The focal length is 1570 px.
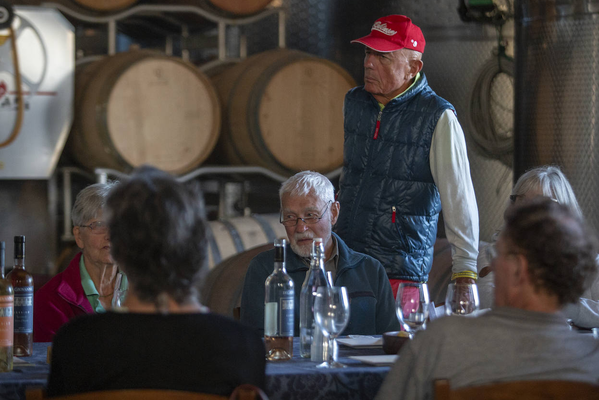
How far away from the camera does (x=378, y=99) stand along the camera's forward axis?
622 cm

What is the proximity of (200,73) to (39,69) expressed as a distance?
101 centimetres

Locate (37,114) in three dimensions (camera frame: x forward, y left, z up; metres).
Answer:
(8.62, 1.43, 0.47)

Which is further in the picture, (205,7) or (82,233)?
(205,7)

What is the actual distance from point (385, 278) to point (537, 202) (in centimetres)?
225

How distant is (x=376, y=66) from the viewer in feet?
20.1

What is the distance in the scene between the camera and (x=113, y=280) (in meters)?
5.26

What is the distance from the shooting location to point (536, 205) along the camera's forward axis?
10.6 ft

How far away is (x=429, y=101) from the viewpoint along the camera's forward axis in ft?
19.8

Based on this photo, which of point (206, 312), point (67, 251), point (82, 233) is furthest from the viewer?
point (67, 251)

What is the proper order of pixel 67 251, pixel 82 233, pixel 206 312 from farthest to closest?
pixel 67 251 → pixel 82 233 → pixel 206 312

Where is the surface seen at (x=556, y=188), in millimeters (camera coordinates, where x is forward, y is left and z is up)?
(5646, -921, 41)

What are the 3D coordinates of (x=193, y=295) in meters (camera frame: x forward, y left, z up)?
(3.11, 0.21, -0.19)

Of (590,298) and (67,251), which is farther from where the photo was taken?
(67,251)

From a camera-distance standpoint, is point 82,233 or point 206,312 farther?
point 82,233

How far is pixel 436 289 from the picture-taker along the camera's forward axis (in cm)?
711

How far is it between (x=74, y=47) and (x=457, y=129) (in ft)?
11.3

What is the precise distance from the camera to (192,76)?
9101mm

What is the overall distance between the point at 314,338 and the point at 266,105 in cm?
529

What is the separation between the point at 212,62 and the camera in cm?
1017

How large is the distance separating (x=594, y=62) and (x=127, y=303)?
4826 millimetres

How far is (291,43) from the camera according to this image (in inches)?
419

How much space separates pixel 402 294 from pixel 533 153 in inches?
157
